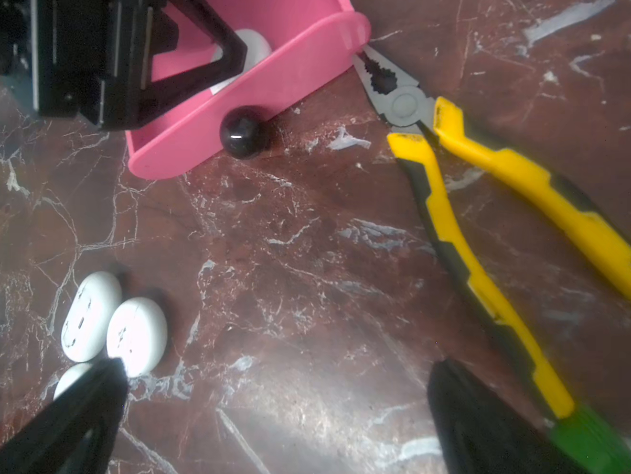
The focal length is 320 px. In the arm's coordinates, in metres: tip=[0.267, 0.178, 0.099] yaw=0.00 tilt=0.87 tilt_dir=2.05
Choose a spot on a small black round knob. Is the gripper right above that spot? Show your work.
Small black round knob: at (242, 133)
Spot straight below the gripper: (356, 338)
Error right in the image ≈ -0.051 m
Error up in the image ≈ 0.106 m
Image right, in the arm's axes = (cos(yaw), sin(yaw)) = (cos(0.00), sin(0.00)) = (1.000, 0.000)
Image up, in the arm's axes = (-sin(yaw), cos(yaw)) = (0.000, 1.000)
Move = error right × image right + error up × image up = -0.051 × (1.000, 0.000) + 0.106 × (0.000, 1.000) = (-0.051, 0.106) m
Goal = tip + move = (0.267, 0.178) + (-0.051, 0.106) = (0.216, 0.284) m
Length of the move = √((-0.051)² + 0.106²) = 0.118 m
Lined up (within 0.02 m)? 0.118 ≥ 0.02, so no
